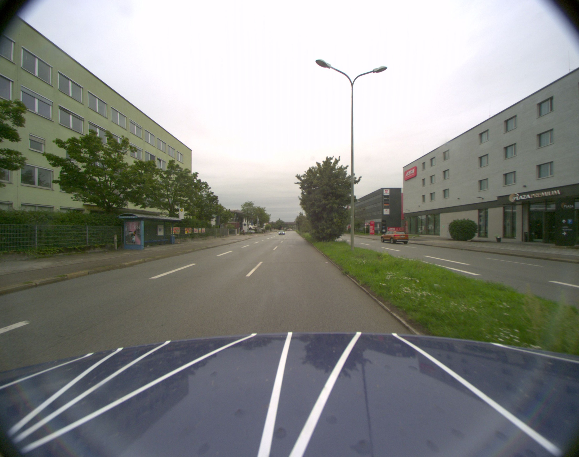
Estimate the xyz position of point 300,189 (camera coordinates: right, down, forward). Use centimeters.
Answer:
(94, -409, 1994)

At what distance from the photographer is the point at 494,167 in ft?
82.2

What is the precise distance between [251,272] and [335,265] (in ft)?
11.1

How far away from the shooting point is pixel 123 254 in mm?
13392

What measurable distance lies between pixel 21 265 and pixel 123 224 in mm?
6243

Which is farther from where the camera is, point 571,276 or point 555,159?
point 555,159

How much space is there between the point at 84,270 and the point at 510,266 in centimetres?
1933

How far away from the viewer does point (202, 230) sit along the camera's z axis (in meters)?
29.1

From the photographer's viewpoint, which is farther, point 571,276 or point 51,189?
point 51,189

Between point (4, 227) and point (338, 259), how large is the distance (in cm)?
1528

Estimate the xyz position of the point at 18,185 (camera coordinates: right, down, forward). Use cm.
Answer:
(-2240, -371, 1676)

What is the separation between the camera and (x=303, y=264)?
9.49 meters

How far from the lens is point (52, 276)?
24.8ft

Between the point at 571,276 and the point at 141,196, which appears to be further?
the point at 141,196

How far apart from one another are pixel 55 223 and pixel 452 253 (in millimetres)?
24796

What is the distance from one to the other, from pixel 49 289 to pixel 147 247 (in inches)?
458

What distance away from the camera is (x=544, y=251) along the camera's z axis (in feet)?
45.9

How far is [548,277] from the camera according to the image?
24.4 ft

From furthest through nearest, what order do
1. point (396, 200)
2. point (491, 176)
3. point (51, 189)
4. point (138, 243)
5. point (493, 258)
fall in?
point (396, 200) > point (491, 176) > point (51, 189) > point (138, 243) > point (493, 258)

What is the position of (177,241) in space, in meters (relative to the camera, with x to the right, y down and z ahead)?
(-12.40, 1.19, 22.31)

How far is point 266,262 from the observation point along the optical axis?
1048 centimetres

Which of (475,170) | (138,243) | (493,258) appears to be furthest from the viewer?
(475,170)

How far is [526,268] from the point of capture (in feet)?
29.8
